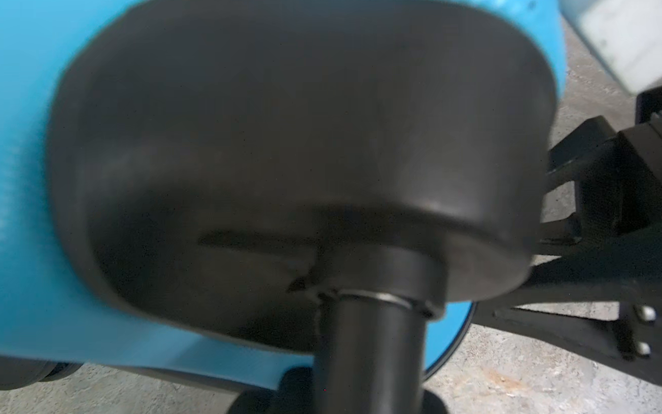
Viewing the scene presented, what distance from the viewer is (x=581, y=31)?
0.087m

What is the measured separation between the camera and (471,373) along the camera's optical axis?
22.2 centimetres

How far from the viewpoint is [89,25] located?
5.5 centimetres

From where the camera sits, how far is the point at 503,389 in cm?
21.7

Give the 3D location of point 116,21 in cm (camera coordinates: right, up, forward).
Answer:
(-3.4, 2.7, 5.5)

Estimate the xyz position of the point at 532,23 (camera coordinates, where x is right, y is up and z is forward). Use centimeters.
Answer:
(3.0, 2.6, 5.3)

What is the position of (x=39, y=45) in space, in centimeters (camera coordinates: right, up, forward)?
(-4.6, 2.4, 5.5)

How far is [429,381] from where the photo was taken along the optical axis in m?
0.222

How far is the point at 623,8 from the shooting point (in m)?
0.081

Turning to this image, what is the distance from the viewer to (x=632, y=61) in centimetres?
8.6

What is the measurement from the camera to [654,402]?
208mm

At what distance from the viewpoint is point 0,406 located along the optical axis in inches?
9.50
